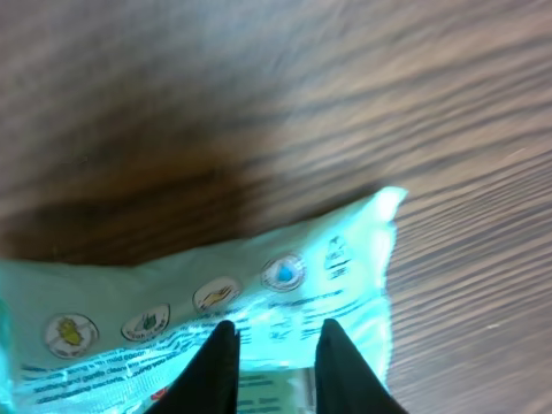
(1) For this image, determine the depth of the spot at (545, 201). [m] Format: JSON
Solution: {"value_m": 0.144}
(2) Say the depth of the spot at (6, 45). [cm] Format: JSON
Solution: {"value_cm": 10.4}
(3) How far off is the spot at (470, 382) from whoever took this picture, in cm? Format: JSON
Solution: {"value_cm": 16.2}
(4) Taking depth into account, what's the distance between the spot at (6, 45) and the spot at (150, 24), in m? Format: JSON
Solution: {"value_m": 0.041}
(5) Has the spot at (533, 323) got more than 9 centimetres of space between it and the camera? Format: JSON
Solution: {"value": true}
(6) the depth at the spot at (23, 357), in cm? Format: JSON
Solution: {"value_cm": 11.1}
